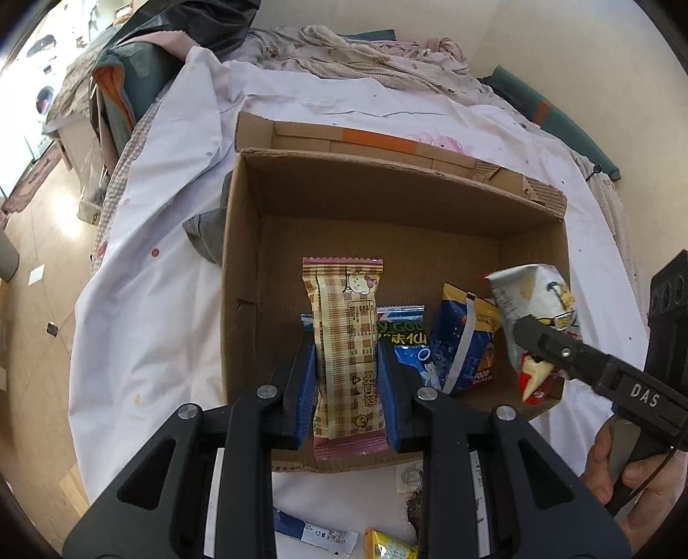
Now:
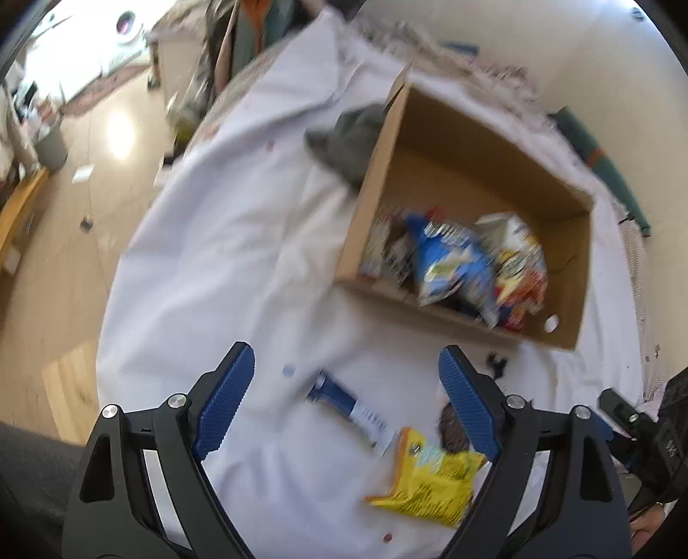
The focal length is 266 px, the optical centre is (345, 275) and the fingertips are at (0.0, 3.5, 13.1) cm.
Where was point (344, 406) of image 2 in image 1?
[294, 530]
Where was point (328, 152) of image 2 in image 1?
[205, 246]
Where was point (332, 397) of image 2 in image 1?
[280, 523]
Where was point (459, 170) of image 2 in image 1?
[368, 219]
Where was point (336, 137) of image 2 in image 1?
[210, 223]
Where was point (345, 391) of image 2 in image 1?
[292, 515]
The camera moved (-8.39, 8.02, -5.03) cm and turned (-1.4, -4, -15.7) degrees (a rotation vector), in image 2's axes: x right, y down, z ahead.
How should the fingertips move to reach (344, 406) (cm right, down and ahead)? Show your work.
In image 1: (294, 530)
Lens distortion: too large to triangulate
Estimated depth ≈ 19.1 cm
Right of the camera ≈ -0.1 cm
Down from the camera ≈ 10.3 cm
Offset = (right, down, depth) - fingertips = (-0.1, 10.3, 19.1) - (0.0, 3.5, 13.1) = (-0.1, 6.8, 6.0) cm
Is that point where the fingertips would close? no
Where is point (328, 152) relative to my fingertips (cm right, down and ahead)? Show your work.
In image 1: (205, 246)
Lens distortion: too large to triangulate
Estimated depth ≈ 29.7 cm
Right of the camera ≈ -2.0 cm
Down from the camera ≈ -14.9 cm
Offset = (right, down, depth) - fingertips = (-2.0, -14.9, 29.7) - (0.0, 3.5, 13.1) = (-2.0, -18.4, 16.6) cm
Is that point where the fingertips would close? no
